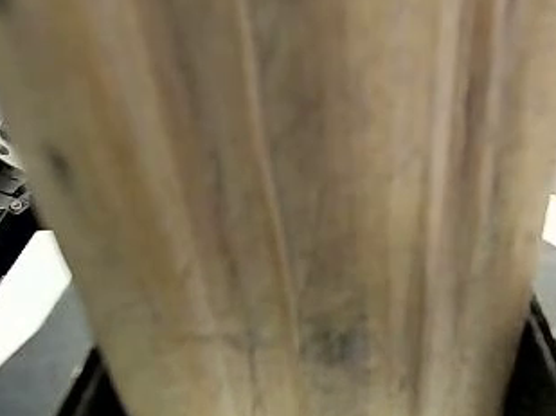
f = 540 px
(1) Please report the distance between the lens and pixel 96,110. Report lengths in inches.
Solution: approx. 2 inches
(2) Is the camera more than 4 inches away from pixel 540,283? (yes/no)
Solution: no
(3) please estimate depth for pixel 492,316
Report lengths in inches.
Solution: approx. 2 inches
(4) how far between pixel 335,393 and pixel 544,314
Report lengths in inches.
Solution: approx. 1 inch
